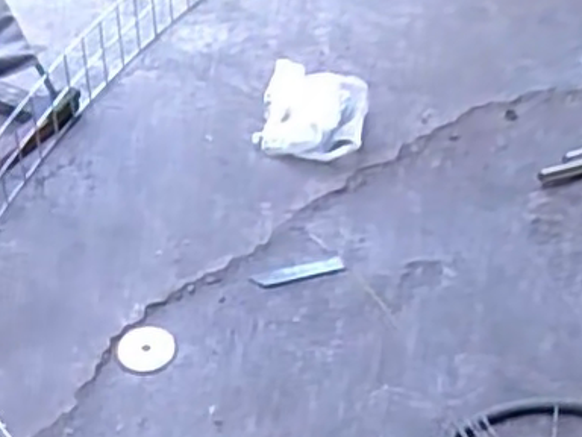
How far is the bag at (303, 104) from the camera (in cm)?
136.4
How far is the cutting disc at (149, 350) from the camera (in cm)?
108.7
